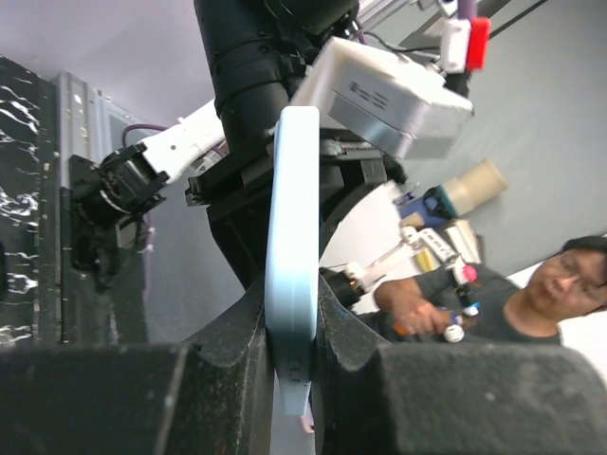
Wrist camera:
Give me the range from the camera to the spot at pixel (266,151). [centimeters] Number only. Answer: 17.5
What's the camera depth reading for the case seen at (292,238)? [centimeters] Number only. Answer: 8.8
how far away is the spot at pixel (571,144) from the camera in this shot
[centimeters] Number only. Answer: 225.9
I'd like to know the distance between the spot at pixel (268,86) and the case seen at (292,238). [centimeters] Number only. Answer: 13.5
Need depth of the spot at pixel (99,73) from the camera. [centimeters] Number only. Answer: 67.5
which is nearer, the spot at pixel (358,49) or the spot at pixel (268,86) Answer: spot at pixel (358,49)
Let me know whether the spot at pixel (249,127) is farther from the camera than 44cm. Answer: Nope.
